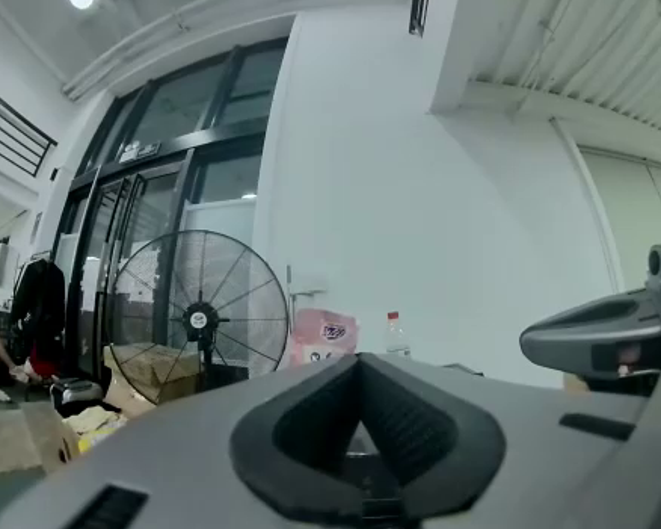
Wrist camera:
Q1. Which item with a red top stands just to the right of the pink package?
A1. A clear bottle stands just to the right of the pink package.

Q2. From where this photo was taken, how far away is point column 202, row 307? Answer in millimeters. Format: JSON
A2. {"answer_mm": 894}

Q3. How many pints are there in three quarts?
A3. There are six pints in three quarts.

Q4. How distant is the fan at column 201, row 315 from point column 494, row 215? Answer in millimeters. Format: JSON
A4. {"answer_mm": 1539}

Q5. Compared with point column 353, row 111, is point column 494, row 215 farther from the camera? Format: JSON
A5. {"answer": false}

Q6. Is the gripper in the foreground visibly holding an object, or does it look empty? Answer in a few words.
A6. It looks empty.

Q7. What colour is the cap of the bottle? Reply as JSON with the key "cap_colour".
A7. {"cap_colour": "red"}

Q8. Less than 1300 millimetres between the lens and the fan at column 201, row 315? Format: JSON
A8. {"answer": true}

